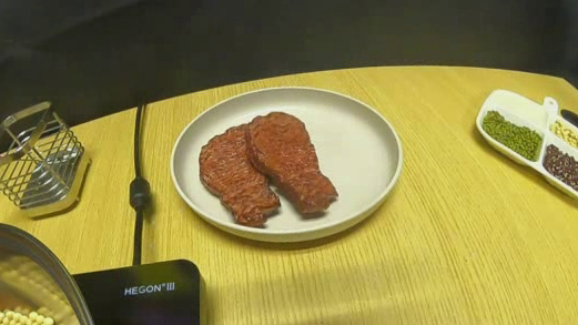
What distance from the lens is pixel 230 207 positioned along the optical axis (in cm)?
28.3

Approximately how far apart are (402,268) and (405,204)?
0.224 ft

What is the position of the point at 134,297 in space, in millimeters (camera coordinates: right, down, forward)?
(-90, 89, 181)

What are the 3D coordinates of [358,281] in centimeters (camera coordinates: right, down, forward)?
(5.4, 9.2, 24.3)

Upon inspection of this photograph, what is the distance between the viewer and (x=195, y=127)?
35.6 cm

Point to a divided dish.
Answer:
(539, 142)

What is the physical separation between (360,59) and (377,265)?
360 mm

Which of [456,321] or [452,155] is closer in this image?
[456,321]

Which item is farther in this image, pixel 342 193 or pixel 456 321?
pixel 342 193

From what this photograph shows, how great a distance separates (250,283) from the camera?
247 mm

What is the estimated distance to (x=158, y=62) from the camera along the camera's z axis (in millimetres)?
449

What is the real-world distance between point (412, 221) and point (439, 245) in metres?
0.033

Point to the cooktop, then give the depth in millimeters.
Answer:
[156,311], 174 millimeters

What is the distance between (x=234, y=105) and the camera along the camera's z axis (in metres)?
0.389

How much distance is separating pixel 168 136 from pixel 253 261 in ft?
0.700

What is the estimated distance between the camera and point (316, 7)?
444mm

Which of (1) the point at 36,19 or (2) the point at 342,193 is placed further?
(1) the point at 36,19

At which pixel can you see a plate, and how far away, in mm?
(351, 133), 363 mm

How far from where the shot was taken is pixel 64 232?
11.52 inches

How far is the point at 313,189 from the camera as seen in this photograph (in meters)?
0.286
